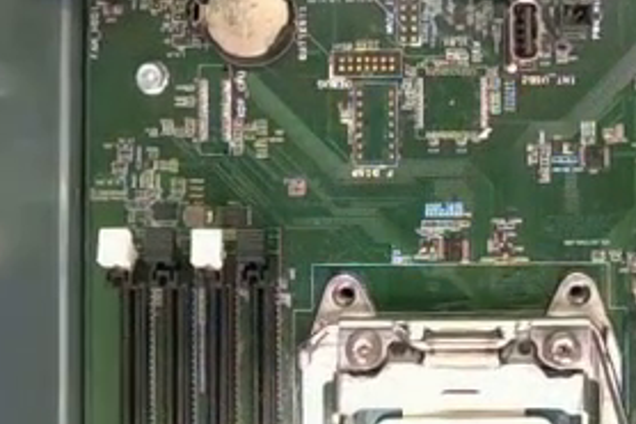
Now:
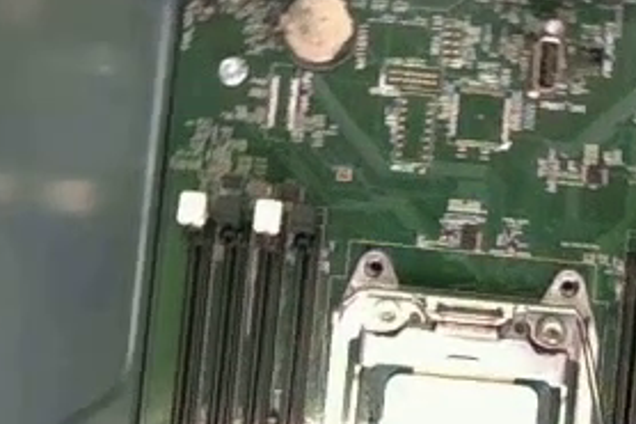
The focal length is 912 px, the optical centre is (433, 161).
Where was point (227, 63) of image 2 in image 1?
[145, 69]
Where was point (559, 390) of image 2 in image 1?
[579, 418]
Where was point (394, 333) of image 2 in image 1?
[375, 371]
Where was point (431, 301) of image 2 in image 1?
[415, 327]
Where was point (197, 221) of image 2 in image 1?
[124, 262]
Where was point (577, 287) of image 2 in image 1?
[588, 292]
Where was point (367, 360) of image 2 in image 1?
[346, 407]
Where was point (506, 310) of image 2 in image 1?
[507, 329]
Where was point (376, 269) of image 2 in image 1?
[347, 296]
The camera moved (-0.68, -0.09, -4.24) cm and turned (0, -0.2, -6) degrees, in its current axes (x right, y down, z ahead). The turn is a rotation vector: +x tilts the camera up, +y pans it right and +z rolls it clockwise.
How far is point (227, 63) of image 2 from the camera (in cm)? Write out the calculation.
In image 1: (145, 69)
Lens distortion: small
Without the rotation = (145, 69) rotated by (0, 0.2, 6) degrees = (160, 40)
Shift in x = 160 - 227 = -67 px
Pixels from centre = 160 - 433 = -273 px
Depth = (focal length × move right - pixels from centre × move ahead) / shift = (912 × (-0.68) - (-273) × (-4.24)) / (-67) = (-620.16 - 1157.52) / (-67) = -1777.68 / (-67) = 26.5 cm
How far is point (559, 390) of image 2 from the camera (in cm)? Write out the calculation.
In image 1: (579, 418)
Lens distortion: small
Without the rotation = (579, 418) rotated by (0, 0.2, 6) degrees = (555, 432)
Shift in y = 432 - 390 = 42 px
Pixels from centre = 432 - 161 = 271 px
Depth = (focal length × move down - pixels from centre × move ahead) / shift = (912 × (-0.09) - 271 × (-4.24)) / 42 = (-82.08 - (-1149.04)) / 42 = 1066.96 / 42 = 25.4 cm
